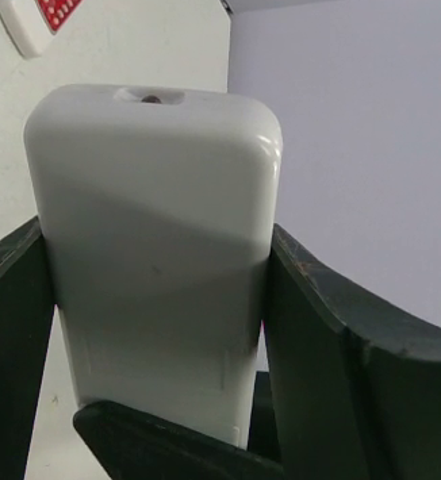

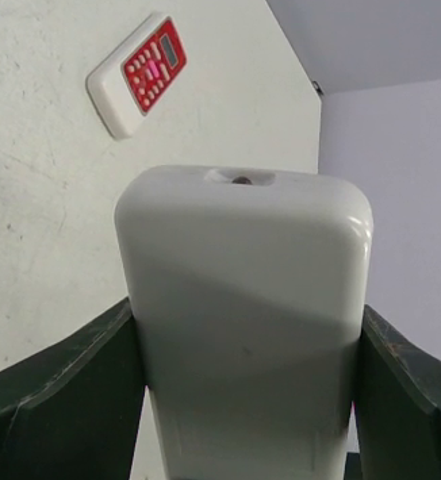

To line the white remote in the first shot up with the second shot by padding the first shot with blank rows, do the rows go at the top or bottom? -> top
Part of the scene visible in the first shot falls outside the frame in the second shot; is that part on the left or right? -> right
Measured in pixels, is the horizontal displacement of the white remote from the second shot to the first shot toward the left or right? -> left
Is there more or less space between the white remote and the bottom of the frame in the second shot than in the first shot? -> less
